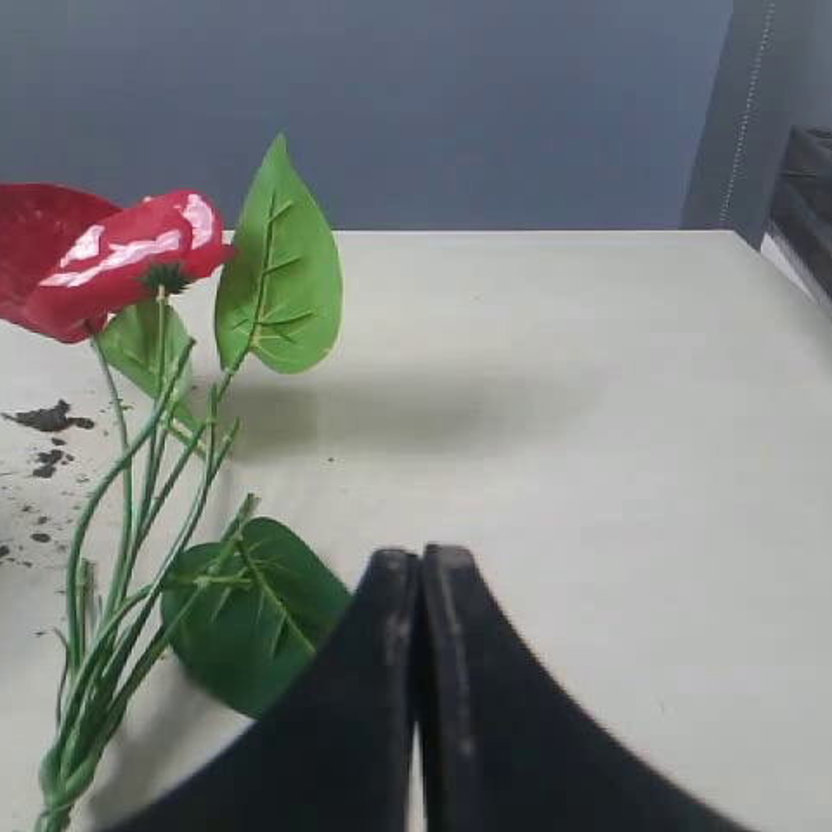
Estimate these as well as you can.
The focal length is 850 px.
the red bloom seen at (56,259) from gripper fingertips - 14.4in.
